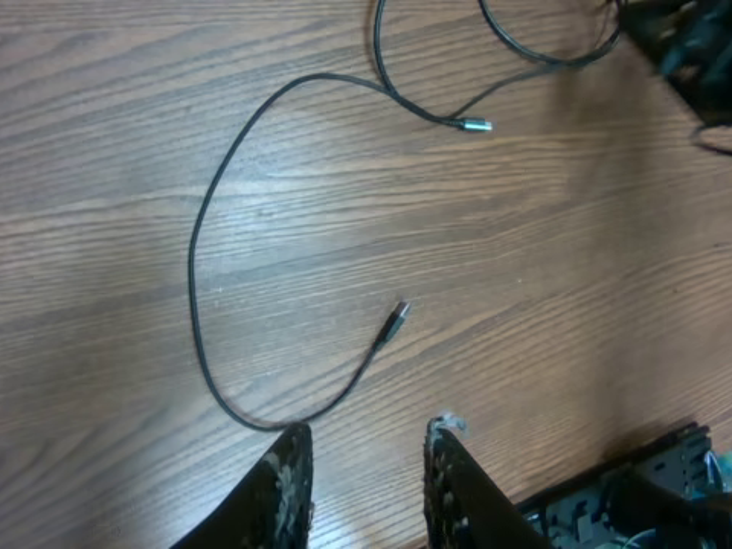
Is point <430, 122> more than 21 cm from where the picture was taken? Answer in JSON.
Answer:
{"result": true}
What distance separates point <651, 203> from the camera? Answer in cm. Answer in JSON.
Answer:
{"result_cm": 54.9}
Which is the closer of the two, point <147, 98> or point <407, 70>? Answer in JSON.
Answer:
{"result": "point <147, 98>"}
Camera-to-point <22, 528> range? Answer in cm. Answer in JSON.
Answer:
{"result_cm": 36.2}
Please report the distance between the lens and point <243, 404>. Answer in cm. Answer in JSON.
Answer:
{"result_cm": 41.0}
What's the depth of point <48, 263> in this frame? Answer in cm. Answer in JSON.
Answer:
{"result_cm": 35.9}
